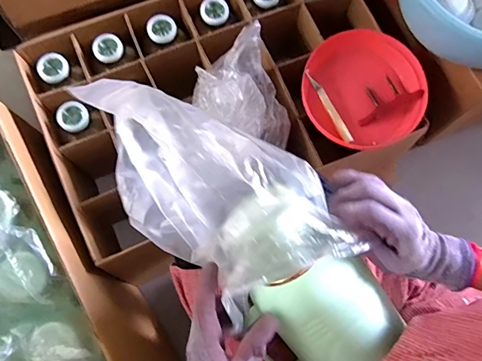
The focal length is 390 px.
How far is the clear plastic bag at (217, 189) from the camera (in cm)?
39.6
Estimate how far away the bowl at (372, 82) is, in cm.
74.0
